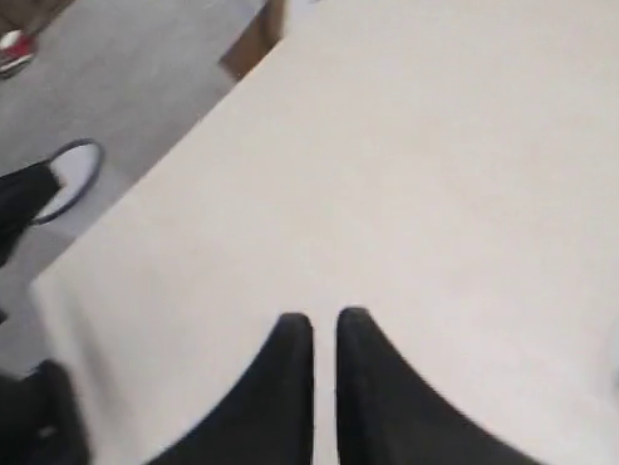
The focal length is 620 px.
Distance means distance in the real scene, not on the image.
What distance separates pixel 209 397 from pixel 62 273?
29.1 cm

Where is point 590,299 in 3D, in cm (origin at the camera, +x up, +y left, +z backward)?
(-4.4, -18.3, -41.2)

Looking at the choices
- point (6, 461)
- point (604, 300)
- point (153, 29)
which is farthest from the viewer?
point (153, 29)

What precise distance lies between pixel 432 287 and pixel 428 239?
0.042 m

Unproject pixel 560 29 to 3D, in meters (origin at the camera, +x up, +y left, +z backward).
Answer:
(0.172, -0.213, -0.527)

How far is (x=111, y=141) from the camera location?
7.920 ft

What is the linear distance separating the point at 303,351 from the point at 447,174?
43.6 centimetres

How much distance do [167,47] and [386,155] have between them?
2.254 metres

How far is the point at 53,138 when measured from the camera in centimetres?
265.8

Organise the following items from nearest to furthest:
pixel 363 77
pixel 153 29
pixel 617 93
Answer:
pixel 617 93, pixel 363 77, pixel 153 29

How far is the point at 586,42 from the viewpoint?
0.507m

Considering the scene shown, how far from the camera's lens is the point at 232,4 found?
2491 mm

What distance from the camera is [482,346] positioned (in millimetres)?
431

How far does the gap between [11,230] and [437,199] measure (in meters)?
0.326

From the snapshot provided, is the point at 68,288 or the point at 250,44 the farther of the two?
the point at 250,44

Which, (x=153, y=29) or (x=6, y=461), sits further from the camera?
(x=153, y=29)

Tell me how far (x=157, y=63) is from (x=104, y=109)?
29.4 centimetres

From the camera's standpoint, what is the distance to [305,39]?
70.1 cm

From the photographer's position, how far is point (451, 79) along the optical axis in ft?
1.843

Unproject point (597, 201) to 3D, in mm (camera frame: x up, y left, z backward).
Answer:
(22, -202, -441)

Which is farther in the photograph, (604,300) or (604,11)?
(604,11)

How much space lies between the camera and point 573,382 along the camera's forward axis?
393 millimetres

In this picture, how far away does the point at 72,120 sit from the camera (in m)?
2.665
